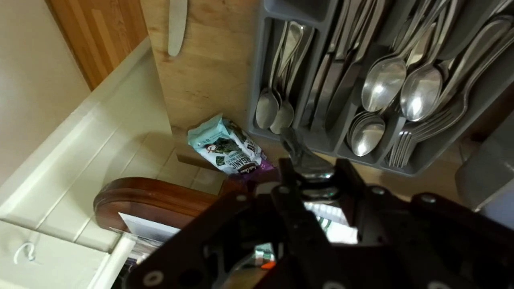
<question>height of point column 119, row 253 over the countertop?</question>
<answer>Point column 119, row 253 is 19.2cm above the countertop.</answer>
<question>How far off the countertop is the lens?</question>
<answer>The lens's height over the countertop is 32.7cm.</answer>
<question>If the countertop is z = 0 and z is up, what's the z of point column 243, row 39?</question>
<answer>Relative to the countertop, the height of point column 243, row 39 is 0.0cm.</answer>
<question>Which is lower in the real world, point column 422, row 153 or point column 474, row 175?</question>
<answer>Of point column 422, row 153 and point column 474, row 175, point column 422, row 153 is lower.</answer>
